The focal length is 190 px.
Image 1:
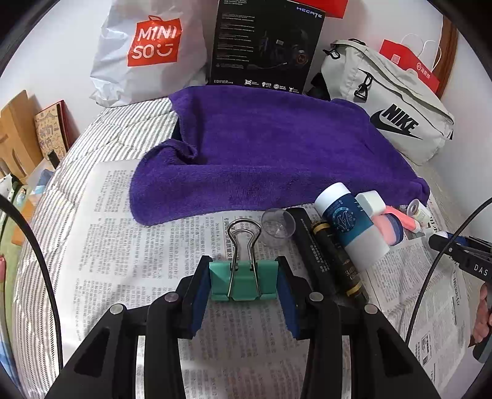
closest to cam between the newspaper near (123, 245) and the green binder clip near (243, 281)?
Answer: The green binder clip, I think.
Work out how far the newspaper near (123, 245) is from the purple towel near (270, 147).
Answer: Around 18.5 centimetres, point to point.
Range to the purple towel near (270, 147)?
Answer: Its depth is about 21.1 centimetres.
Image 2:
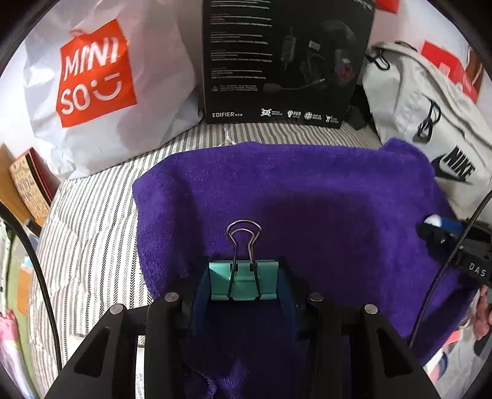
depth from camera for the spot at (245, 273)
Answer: Roughly 10.7 centimetres from the viewpoint.
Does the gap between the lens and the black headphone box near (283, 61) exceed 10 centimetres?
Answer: Yes
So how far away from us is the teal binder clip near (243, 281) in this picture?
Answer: Around 10.8 centimetres.
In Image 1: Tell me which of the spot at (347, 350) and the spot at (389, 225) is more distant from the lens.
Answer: The spot at (389, 225), I'd say.
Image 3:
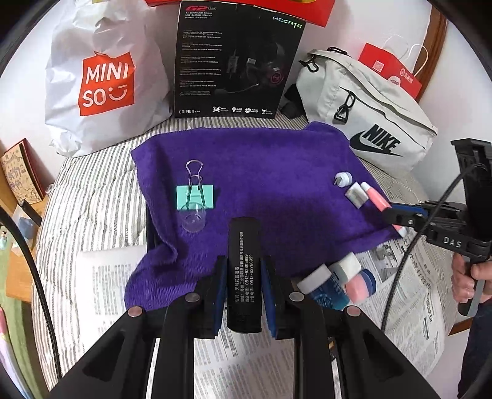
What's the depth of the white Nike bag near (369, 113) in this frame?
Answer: 27.2 centimetres, roughly.
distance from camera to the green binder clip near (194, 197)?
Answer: 20.3 centimetres, roughly.
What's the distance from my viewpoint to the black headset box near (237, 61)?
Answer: About 24.3 centimetres.
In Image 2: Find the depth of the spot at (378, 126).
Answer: 23.7 centimetres, roughly.
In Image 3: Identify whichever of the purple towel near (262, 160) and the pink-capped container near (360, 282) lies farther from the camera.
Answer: I think the purple towel.
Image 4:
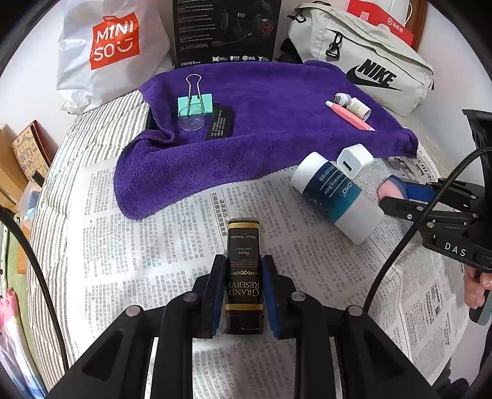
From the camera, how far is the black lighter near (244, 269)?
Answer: The depth is 11.4 centimetres.
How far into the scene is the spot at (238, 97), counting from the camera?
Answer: The depth is 22.3 centimetres.
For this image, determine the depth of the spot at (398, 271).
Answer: 11.9 centimetres from the camera.
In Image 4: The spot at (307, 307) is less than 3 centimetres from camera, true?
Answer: No
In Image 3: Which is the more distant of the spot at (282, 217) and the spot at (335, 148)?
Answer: It's the spot at (335, 148).
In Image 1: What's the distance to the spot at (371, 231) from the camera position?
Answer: Maybe 12.2 centimetres.
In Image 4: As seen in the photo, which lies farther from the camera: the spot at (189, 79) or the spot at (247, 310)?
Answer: I think the spot at (189, 79).
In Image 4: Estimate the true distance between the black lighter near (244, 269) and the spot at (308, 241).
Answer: They're about 5.6 centimetres apart.
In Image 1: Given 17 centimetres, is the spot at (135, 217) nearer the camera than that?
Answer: Yes
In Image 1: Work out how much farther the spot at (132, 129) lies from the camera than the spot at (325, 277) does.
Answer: I'd say 10.1 centimetres.
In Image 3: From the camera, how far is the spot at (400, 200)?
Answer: Looks like 29.6 centimetres.
